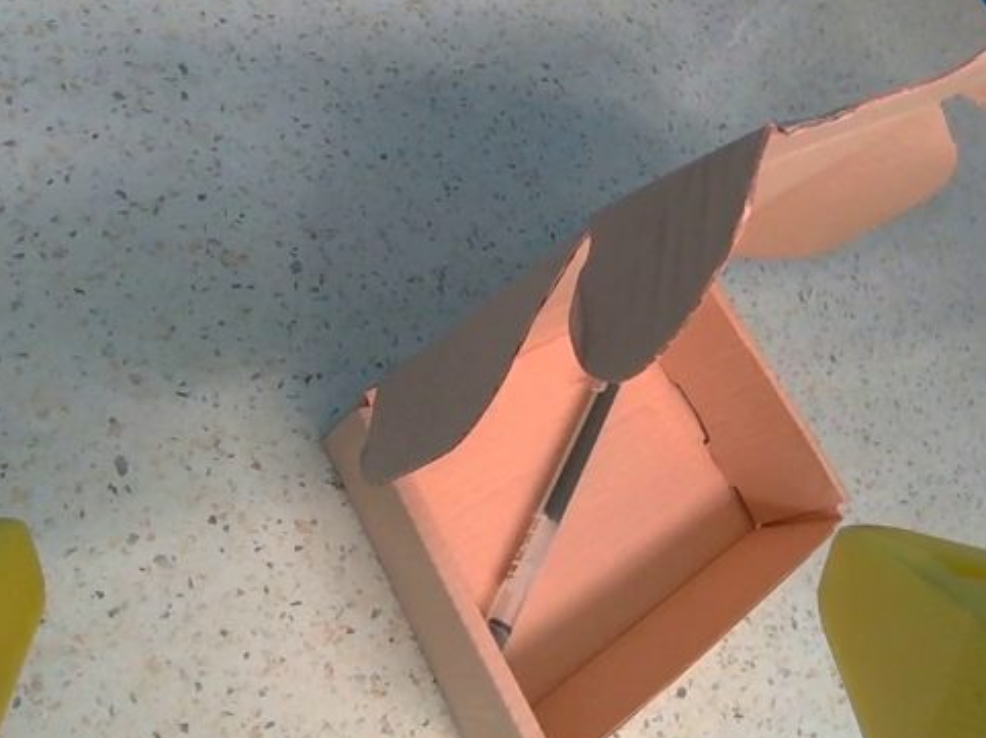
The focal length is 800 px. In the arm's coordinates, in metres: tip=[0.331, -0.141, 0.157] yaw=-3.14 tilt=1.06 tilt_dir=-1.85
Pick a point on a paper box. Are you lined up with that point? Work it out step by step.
Paper box: at (710, 493)
Where the gripper would land if lowered straight down: (181, 649)
Gap right in the picture ≈ 0.190 m
Gap up in the picture ≈ 0.063 m
Picture right, in the arm's axes = (cos(yaw), sin(yaw)) = (cos(-3.14), sin(-3.14)) = (-1.000, -0.002)
Picture up, in the arm's axes = (-sin(yaw), cos(yaw)) = (0.002, -1.000)
Move = gap right × picture right + gap up × picture up = 0.190 × (-1.000, -0.002) + 0.063 × (0.002, -1.000) = (-0.190, -0.063) m
New position = tip + move = (0.331, -0.141) + (-0.190, -0.063) = (0.141, -0.204) m
Length of the move = √((-0.190)² + (-0.063)²) = 0.200 m
Lined up (within 0.02 m)? 0.200 ≥ 0.02, so no
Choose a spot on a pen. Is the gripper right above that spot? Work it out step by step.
Pen: at (528, 559)
Where the gripper would land if lowered straight down: (181, 649)
Gap right in the picture ≈ 0.105 m
Gap up in the picture ≈ 0.031 m
Picture right, in the arm's axes = (cos(yaw), sin(yaw)) = (cos(-3.14), sin(-3.14)) = (-1.000, -0.002)
Picture up, in the arm's axes = (-sin(yaw), cos(yaw)) = (0.002, -1.000)
Move = gap right × picture right + gap up × picture up = 0.105 × (-1.000, -0.002) + 0.031 × (0.002, -1.000) = (-0.105, -0.031) m
New position = tip + move = (0.331, -0.141) + (-0.105, -0.031) = (0.226, -0.172) m
Length of the move = √((-0.105)² + (-0.031)²) = 0.109 m
Lined up (within 0.02 m)? 0.109 ≥ 0.02, so no
